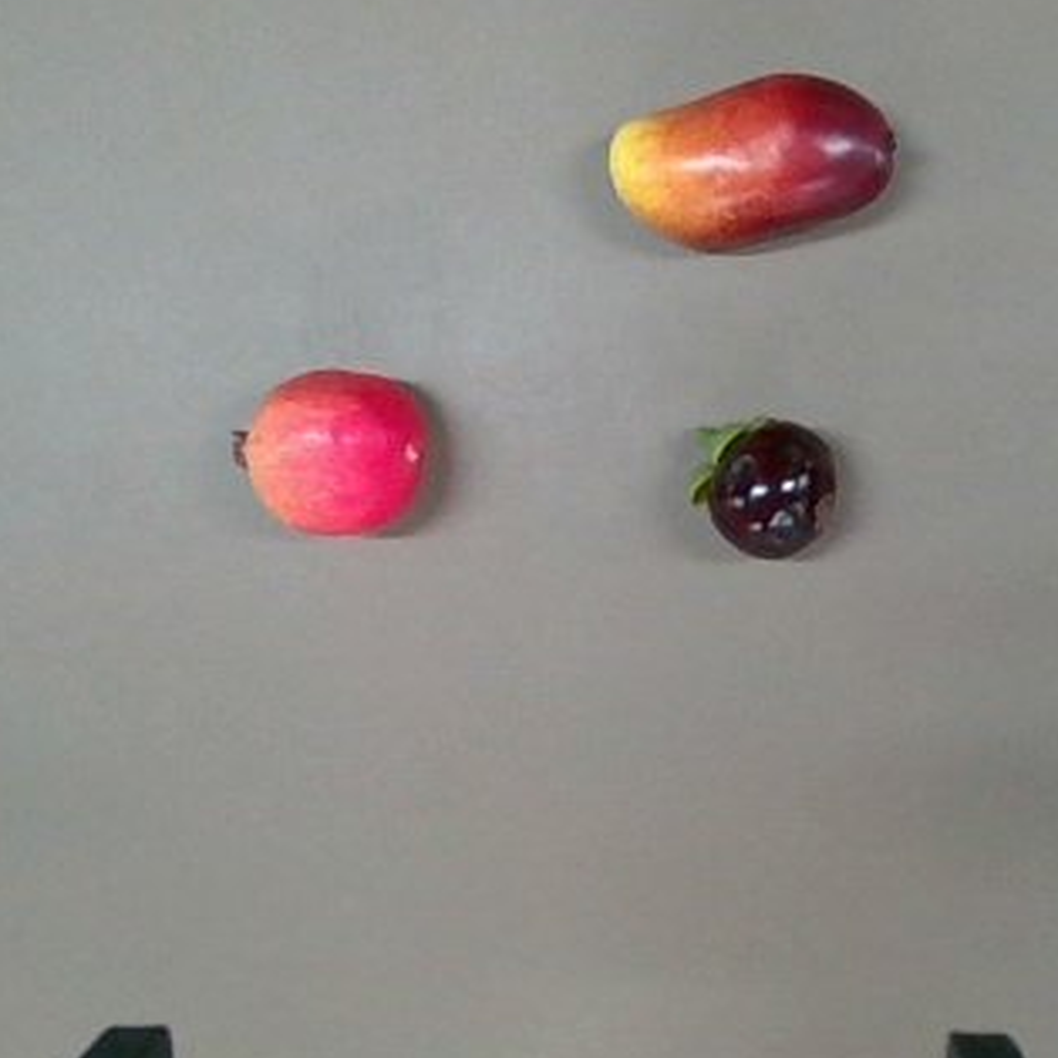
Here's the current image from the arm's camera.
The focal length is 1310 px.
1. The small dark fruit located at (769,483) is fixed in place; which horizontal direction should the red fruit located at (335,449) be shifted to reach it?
Right.
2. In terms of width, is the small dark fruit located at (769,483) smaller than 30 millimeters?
No.
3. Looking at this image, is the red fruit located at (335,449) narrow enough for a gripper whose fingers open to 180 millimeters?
Yes.
